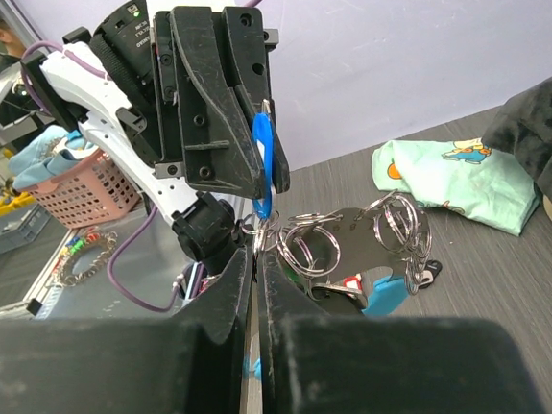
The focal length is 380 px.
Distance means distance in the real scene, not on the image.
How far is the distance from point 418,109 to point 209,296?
765 mm

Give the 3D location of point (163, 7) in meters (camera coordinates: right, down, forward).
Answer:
(-0.067, -0.118, 0.220)

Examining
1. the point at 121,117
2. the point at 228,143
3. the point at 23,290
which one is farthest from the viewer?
the point at 23,290

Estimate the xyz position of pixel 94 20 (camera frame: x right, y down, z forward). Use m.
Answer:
(-0.330, -0.339, 0.670)

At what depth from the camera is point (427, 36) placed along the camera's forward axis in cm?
68.0

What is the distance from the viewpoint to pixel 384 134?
801 mm

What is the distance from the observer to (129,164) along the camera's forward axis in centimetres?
51.7

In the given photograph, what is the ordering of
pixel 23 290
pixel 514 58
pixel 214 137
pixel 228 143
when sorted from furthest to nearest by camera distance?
pixel 23 290 > pixel 514 58 > pixel 214 137 > pixel 228 143

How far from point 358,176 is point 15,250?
3.38m

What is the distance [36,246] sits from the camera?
298.0 centimetres

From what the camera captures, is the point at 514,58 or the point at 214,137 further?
the point at 514,58

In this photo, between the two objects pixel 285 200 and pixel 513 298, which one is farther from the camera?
pixel 285 200

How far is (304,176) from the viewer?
0.77 m

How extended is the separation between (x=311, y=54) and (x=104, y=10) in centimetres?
38.2

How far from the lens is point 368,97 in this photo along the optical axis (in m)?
0.75

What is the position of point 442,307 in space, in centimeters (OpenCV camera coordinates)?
(19.5, 11.9, 44.7)

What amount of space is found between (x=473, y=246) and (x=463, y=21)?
0.41 metres

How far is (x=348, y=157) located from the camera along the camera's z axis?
757mm

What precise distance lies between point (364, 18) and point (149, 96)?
503 millimetres

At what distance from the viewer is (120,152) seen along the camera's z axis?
0.51 m

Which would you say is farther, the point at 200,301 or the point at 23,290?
the point at 23,290

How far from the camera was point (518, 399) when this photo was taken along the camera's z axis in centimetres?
3.1

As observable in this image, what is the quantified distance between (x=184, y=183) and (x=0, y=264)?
328.5 cm
